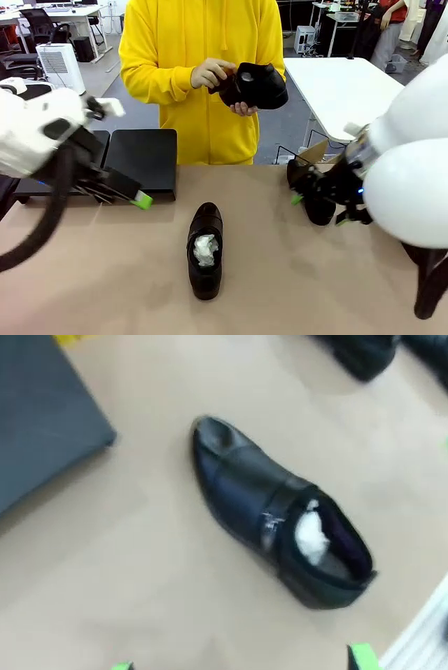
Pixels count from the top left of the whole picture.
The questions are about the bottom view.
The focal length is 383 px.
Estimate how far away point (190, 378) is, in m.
0.478
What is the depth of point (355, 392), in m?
0.554
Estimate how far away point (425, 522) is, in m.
0.532
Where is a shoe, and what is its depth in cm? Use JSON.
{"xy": [277, 529], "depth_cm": 37.6}
